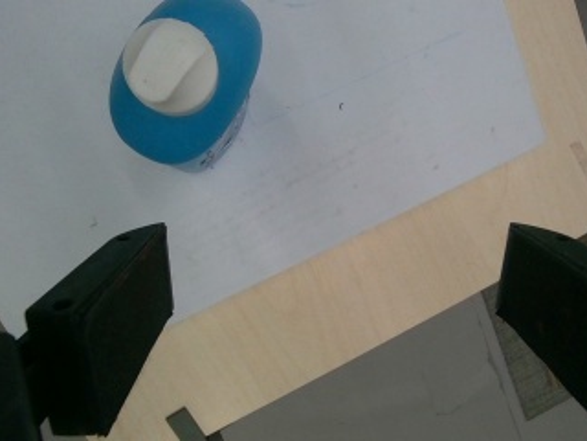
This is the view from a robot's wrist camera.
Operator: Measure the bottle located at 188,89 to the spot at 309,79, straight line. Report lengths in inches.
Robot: 7.9
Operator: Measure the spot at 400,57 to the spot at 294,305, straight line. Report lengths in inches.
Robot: 9.3
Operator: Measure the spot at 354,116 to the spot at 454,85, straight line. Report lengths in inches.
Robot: 3.8
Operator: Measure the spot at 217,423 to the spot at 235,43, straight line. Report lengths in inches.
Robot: 12.7
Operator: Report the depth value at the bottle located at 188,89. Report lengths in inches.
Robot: 5.9
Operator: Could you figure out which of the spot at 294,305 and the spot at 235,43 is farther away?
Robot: spot at 294,305
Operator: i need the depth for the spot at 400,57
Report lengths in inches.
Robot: 13.5
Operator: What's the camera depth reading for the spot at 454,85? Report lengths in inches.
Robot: 13.9
